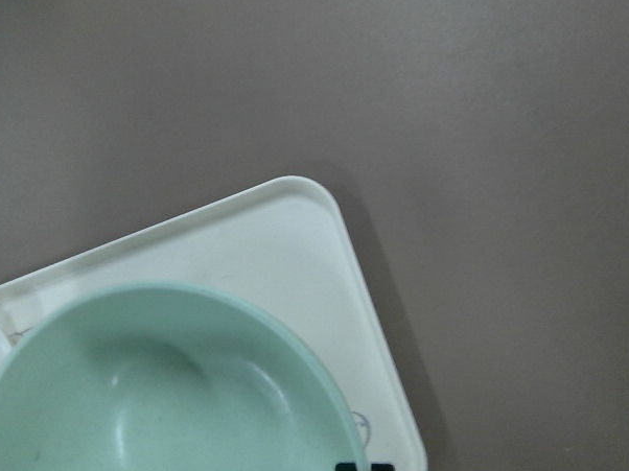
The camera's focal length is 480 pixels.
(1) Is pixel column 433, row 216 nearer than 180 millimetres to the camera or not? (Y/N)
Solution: N
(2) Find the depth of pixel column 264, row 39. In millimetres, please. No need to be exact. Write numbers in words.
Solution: Three hundred forty millimetres
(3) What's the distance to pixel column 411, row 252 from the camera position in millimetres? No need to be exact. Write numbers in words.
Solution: Three hundred seven millimetres
